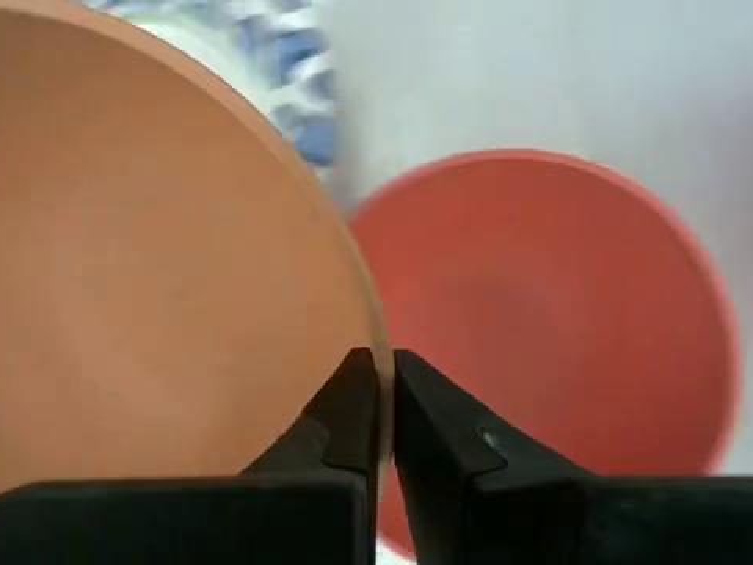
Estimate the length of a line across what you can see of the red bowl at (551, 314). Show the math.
Physical size: about 14.0 cm
Opposite edges: (394, 182), (736, 413)
Size in pixels = sqrt((736 - 394)^2 + (413 - 182)^2) = 413 px
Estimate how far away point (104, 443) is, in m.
0.14
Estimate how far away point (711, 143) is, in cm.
22.9
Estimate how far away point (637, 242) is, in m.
0.18
